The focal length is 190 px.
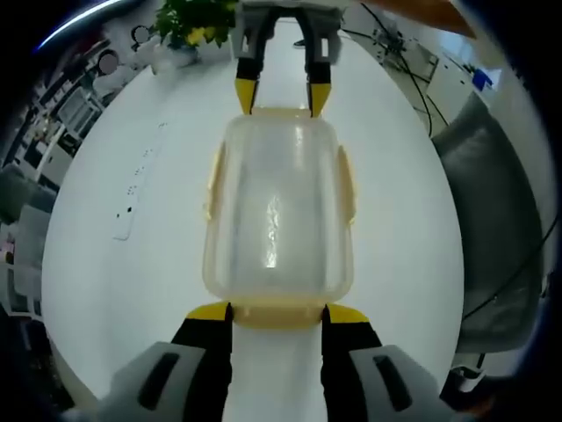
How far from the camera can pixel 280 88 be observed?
0.338m

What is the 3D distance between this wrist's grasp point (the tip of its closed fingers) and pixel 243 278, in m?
0.058

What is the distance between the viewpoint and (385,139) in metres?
0.276

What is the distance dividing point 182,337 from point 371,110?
0.438 m

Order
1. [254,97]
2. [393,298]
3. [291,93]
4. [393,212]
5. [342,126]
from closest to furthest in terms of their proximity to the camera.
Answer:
[254,97] < [393,298] < [393,212] < [342,126] < [291,93]

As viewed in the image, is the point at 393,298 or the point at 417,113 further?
the point at 417,113

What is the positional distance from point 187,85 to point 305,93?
1.141 ft

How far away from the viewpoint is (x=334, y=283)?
0.178 meters

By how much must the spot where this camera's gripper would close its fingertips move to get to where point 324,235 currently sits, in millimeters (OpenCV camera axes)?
(50, -32, 64)

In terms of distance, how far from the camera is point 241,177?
0.201 m

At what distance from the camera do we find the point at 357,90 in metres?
0.334

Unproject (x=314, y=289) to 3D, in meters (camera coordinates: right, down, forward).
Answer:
(0.035, 0.071, 0.173)

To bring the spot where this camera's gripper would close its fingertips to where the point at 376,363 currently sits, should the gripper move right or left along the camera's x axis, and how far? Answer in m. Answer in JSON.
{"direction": "right", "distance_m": 0.039}

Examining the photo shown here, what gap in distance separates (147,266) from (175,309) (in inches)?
3.02

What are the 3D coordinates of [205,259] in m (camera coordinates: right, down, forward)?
(-0.089, 0.051, 0.210)

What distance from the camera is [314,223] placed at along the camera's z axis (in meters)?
0.191

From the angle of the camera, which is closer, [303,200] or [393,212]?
[303,200]

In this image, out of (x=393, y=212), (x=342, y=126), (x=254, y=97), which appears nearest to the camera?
(x=254, y=97)

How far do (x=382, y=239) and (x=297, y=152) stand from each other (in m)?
0.157

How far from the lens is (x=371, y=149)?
0.268 metres

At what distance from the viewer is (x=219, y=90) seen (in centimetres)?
35.3

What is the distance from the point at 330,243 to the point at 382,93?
0.421 meters

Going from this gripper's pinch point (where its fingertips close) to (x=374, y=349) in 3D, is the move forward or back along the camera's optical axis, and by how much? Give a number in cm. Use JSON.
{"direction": "back", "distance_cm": 6.9}

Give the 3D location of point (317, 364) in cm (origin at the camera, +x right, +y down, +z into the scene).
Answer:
(4.6, 17.6, 16.8)

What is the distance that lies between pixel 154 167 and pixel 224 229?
8.76 inches

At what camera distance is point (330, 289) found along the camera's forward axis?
176mm

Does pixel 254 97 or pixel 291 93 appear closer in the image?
pixel 254 97
